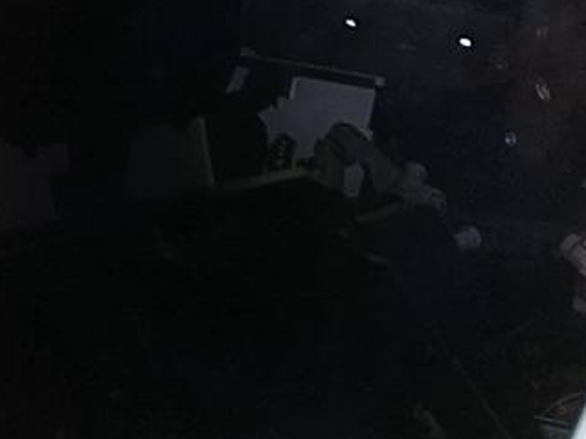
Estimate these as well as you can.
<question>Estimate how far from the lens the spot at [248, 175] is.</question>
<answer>49mm</answer>
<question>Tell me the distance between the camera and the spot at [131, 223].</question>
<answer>49mm</answer>
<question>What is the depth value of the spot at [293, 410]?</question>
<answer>60mm</answer>
